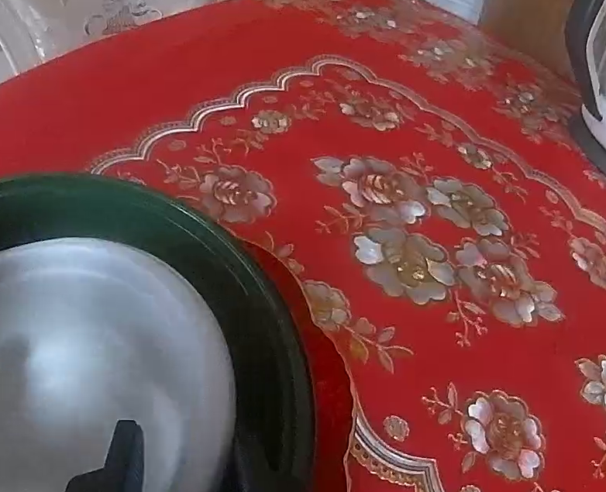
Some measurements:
<question>How far away from the viewer does the point at (63, 15) sit (inches)? Round it. Tell me briefly.</question>
<answer>Roughly 25 inches from the viewpoint.</answer>
<question>From where this photo was taken, how far away is the point at (97, 44) (inches)? Round it. Tell me briefly.</question>
<answer>16 inches, roughly.</answer>
<question>Estimate how far the point at (463, 145) lies from the point at (297, 13) in the physical scene. (Unit: inches) Round it. Tell me briefly.</question>
<answer>My estimate is 10 inches.</answer>
<question>Please tell me whether the point at (114, 223) or the point at (297, 13) is farther from the camera. Tell me briefly.</question>
<answer>That would be the point at (297, 13).</answer>
<question>Estimate the distance from the camera to the point at (463, 145). (Unit: inches) Round it. Tell me briefly.</question>
<answer>14 inches from the camera.</answer>
<question>nearer the camera? the point at (306, 119) or the point at (507, 53)
Tell me briefly.</question>
<answer>the point at (306, 119)</answer>
